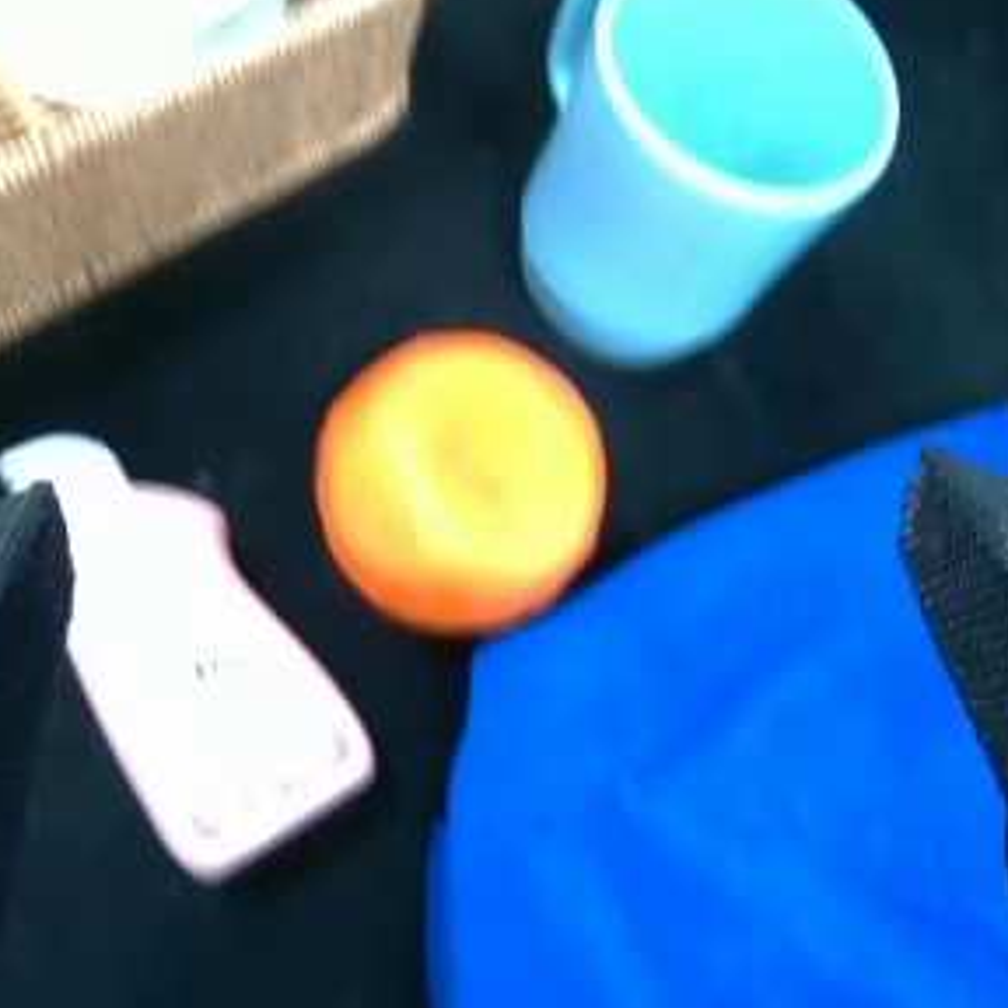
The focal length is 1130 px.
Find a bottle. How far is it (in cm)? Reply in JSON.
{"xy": [201, 673], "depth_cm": 26.5}
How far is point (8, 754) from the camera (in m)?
0.102
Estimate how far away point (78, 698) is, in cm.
28.6
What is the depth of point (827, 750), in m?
0.278
